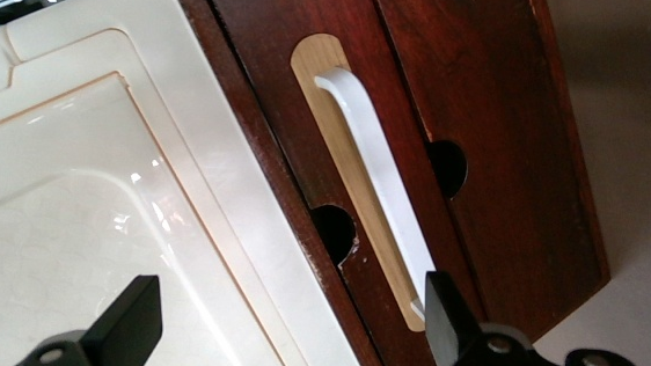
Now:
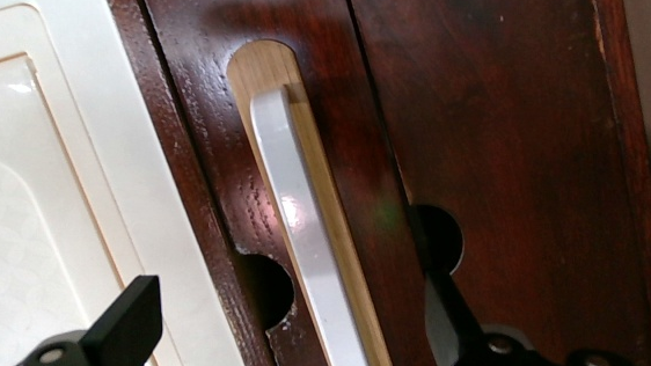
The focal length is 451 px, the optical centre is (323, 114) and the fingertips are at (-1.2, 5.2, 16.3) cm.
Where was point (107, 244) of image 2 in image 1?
[207, 229]
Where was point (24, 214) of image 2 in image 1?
[128, 217]
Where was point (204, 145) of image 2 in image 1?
[278, 124]
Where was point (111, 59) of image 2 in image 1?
[194, 65]
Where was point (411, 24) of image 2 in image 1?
[418, 9]
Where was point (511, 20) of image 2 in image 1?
out of view
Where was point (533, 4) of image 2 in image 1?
out of view
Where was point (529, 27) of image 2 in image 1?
[491, 2]
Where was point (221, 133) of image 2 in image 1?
[290, 113]
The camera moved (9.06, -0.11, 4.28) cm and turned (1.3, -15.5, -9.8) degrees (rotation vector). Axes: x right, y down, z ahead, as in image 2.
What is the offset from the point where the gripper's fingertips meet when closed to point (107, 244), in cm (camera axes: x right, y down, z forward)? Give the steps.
Same point in image 1: (207, 229)
Lens distortion: small
Corrected for the turn = (207, 229) rotated by (-1.3, 15.5, 9.8) degrees = (313, 225)
Parallax in x = 313 - 107 = 206 px
Pixels from centre = 313 - 323 = -10 px
Depth = (focal length * move right - pixels from centre * move ahead) / parallax = (451 * 9.06 - (-10) * 4.28) / 206 = (4086.06 - (-42.8)) / 206 = 4128.86 / 206 = 20.0 cm
Right of the camera = (x - centre x) * depth / focal length = (107 - 323) * 20.0 / 451 = -9.6 cm
Down from the camera = (y - centre y) * depth / focal length = (244 - 114) * 20.0 / 451 = 5.8 cm
From the fingertips = (right, down, depth) - fingertips = (-9.6, 5.8, 20.0) - (-1.2, 5.2, 16.3) = (-8.4, 0.6, 3.7) cm
Would the fingertips close on that exact spot? no
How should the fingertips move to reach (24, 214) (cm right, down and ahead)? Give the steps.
Same point in image 1: (128, 217)
Lens distortion: small
Corrected for the turn = (128, 217) rotated by (-1.3, 15.5, 9.8) degrees = (245, 197)
Parallax in x = 245 - 24 = 221 px
Pixels from centre = 245 - 323 = -78 px
Depth = (focal length * move right - pixels from centre * move ahead) / parallax = (451 * 9.06 - (-78) * 4.28) / 221 = (4086.06 - (-333.84)) / 221 = 4419.9 / 221 = 20.0 cm
Right of the camera: about -13.4 cm
Down from the camera: about 4.5 cm
From the fingertips = (right, down, depth) - fingertips = (-13.4, 4.5, 20.0) - (-1.2, 5.2, 16.3) = (-12.2, -0.7, 3.7) cm
Would the fingertips close on that exact spot? no
